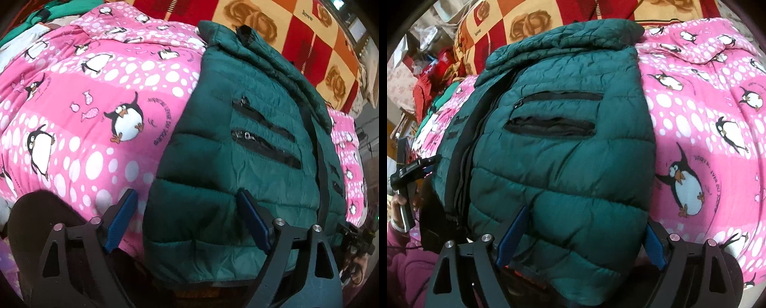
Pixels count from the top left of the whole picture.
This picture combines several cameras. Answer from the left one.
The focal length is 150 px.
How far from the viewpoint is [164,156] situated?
0.362 feet

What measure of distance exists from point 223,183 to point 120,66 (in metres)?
0.193

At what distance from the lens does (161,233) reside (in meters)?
0.091

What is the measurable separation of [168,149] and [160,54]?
178mm

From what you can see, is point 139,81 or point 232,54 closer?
point 139,81

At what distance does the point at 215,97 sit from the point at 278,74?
0.207 meters

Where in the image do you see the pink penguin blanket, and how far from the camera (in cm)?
[83,94], 12.9 cm

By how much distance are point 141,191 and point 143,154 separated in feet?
0.103

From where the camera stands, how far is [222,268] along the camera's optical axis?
0.306 feet

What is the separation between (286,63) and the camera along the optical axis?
0.223 meters

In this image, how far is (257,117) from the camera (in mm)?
152

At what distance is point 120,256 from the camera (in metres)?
0.091

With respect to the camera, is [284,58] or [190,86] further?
[284,58]

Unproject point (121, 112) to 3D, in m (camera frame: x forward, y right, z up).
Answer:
(0.134, -0.067, 0.044)

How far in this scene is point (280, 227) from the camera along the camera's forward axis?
0.064 metres

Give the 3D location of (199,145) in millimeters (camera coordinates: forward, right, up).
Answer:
(114, 9, 8)

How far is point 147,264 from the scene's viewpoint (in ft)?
0.287

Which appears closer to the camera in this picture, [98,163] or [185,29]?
[98,163]
